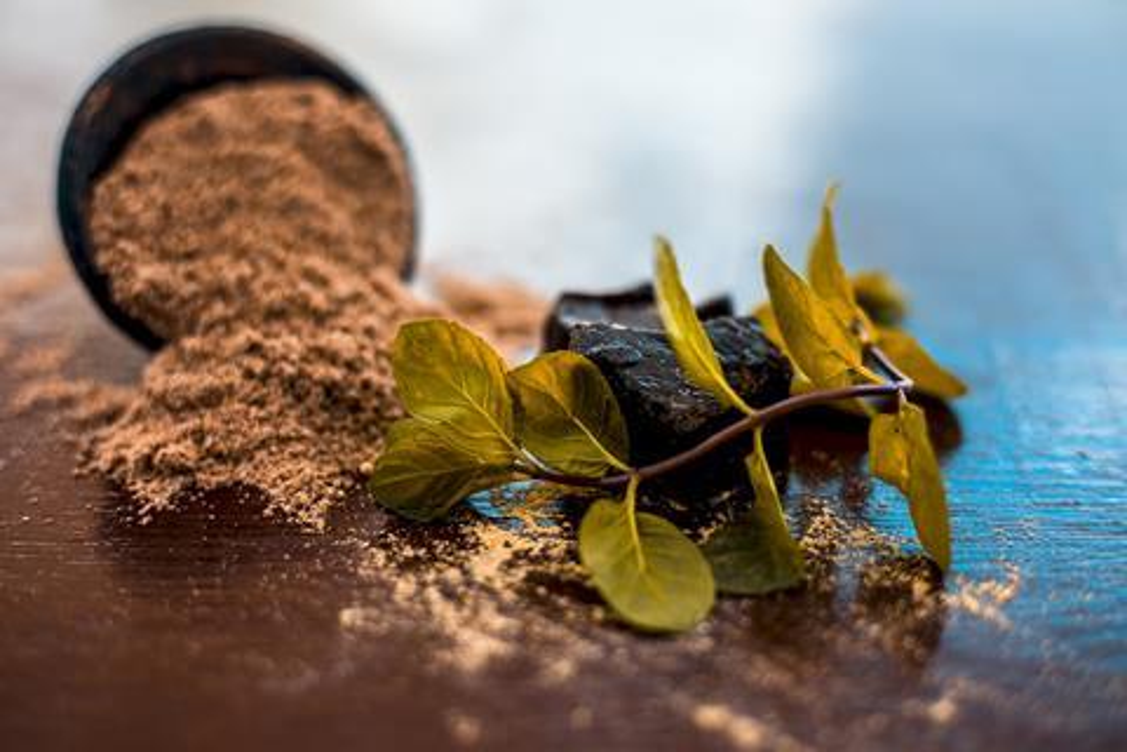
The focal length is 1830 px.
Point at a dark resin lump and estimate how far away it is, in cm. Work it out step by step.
Pixel: (677, 398)
Edges: (569, 346), (785, 398)
Span in the image = √((785 - 569)² + (398 - 346)²) = 222 px
Actual span ≈ 4.6 cm
Distance from the camera = focal length · actual span / span in the image = 1830 · 4.6 / 222 = 37.9 cm
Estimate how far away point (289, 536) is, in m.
0.372
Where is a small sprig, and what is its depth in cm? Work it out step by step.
Pixel: (595, 442)
Edges: (379, 461), (961, 391)
Span in the image = √((961 - 379)² + (461 - 391)²) = 586 px
Actual span ≈ 11.8 cm
Distance from the camera = focal length · actual span / span in the image = 1830 · 11.8 / 586 = 36.8 cm
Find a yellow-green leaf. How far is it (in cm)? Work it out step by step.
Pixel: (689, 332)
Edges: (656, 238), (724, 405)
Span in the image = √((724 - 656)² + (405 - 238)²) = 180 px
Actual span ≈ 3.5 cm
Distance from the camera = focal length · actual span / span in the image = 1830 · 3.5 / 180 = 35.6 cm
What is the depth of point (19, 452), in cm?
40.9
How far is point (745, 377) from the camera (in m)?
0.385
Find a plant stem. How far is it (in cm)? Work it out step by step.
Pixel: (743, 426)
Edges: (536, 478), (902, 374)
Span in the image = √((902 - 536)² + (478 - 374)²) = 380 px
Actual span ≈ 7.9 cm
Distance from the camera = focal length · actual span / span in the image = 1830 · 7.9 / 380 = 38.0 cm
